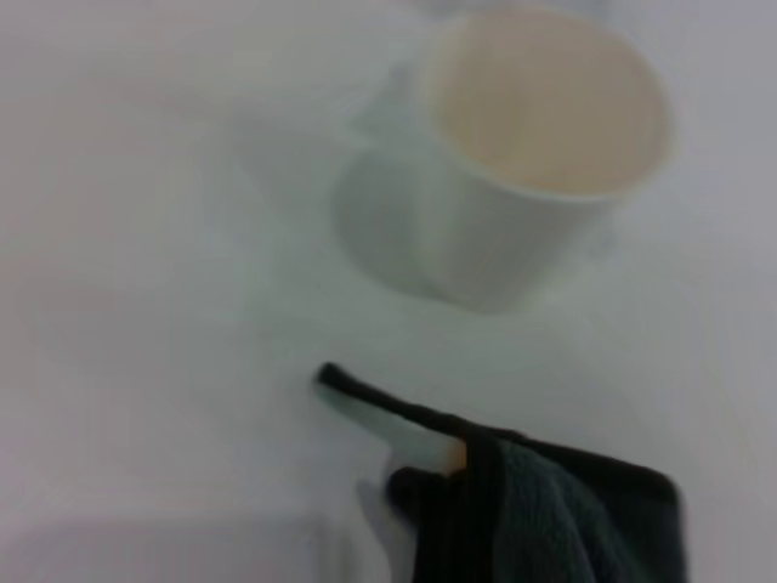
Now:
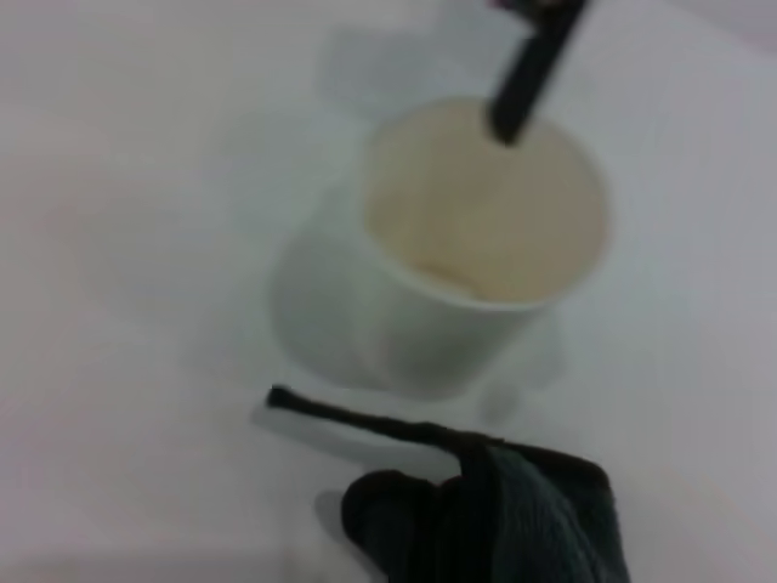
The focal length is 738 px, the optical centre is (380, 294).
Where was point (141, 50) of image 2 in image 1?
out of view
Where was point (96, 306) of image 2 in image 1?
[208, 211]
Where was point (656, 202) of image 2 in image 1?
[742, 143]
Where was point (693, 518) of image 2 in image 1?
[768, 437]
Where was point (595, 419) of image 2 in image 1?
[675, 342]
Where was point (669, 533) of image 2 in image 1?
[743, 449]
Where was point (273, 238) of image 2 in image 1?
[369, 159]
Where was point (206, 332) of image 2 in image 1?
[308, 240]
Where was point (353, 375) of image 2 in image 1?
[443, 288]
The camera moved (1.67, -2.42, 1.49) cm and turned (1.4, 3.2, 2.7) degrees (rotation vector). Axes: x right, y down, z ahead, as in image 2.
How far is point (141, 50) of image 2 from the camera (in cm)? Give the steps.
Match in image 1: out of view, so can't triangulate
Depth by eye: about 30.9 cm
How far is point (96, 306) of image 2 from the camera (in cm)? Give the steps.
Match in image 1: (208, 211)
Lens distortion: small
With the camera's turn undone = (208, 211) rotated by (-1.4, -3.2, -2.7) degrees = (161, 237)
Disparity in y = 237 - 306 = -69 px
Pixels from centre = 237 - 294 = -57 px
Depth = (focal length * move down - pixels from centre * move ahead) / disparity = (738 * (-2.42) - (-57) * 1.49) / (-69) = (-1785.96 - (-84.93)) / (-69) = -1701.03 / (-69) = 24.7 cm
